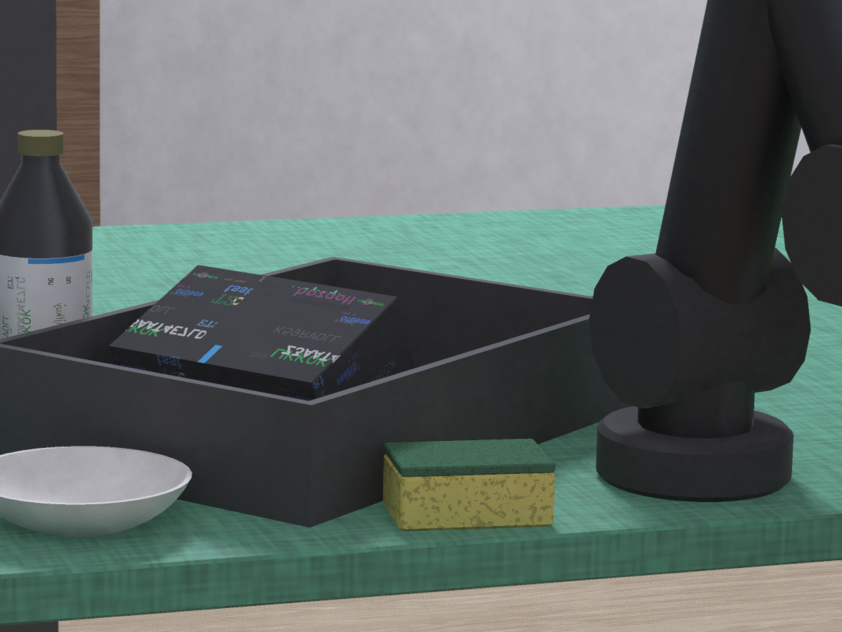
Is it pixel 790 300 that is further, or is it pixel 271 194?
pixel 271 194

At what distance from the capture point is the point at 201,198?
5.97 metres

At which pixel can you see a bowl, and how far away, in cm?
(87, 484), 188.9 cm

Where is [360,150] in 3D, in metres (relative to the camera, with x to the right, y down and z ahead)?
(-0.112, -0.306, 5.734)

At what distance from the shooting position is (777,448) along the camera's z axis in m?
1.93

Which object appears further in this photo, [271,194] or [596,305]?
[271,194]

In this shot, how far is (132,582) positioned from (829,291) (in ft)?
1.45

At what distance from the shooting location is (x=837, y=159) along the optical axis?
1.81 m

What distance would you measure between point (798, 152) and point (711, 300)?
334.8 centimetres

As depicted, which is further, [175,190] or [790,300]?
[175,190]

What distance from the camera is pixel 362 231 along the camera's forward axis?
9.162 ft

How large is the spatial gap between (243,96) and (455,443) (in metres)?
4.03

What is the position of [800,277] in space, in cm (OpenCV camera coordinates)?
(22.6, -2.3, 184.9)

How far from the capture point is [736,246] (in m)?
1.90

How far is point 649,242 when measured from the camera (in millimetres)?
2768

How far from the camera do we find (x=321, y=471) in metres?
1.85

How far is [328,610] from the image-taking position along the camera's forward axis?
13.140ft

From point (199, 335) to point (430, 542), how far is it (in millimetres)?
264
